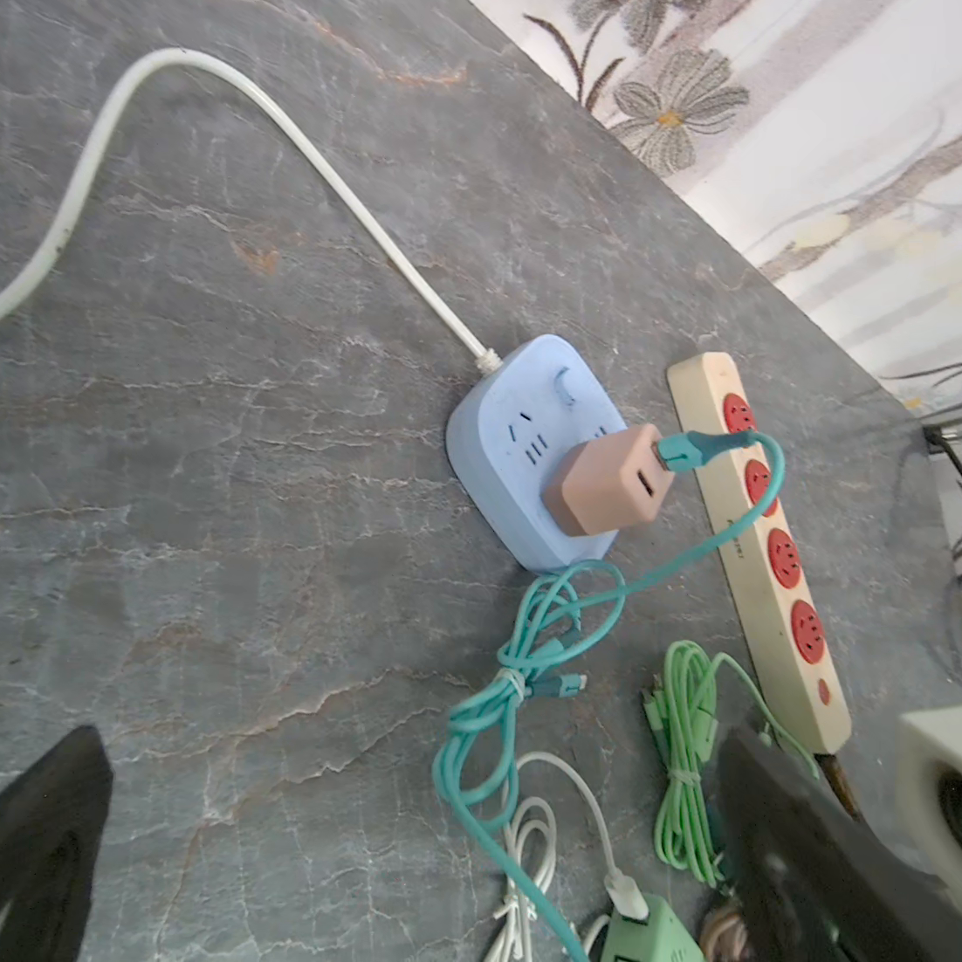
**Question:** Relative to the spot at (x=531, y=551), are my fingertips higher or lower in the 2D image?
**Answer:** lower

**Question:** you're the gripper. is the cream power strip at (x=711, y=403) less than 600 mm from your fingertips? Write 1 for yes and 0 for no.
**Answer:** 1

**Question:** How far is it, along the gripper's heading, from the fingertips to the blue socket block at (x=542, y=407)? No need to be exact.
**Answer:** about 199 mm

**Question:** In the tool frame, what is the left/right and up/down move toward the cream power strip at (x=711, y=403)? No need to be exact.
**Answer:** right: 196 mm / down: 74 mm

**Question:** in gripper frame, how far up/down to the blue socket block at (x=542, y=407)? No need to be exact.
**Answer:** down: 31 mm

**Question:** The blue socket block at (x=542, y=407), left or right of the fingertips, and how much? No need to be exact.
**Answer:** right: 60 mm

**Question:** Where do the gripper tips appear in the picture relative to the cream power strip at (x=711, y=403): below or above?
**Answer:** below

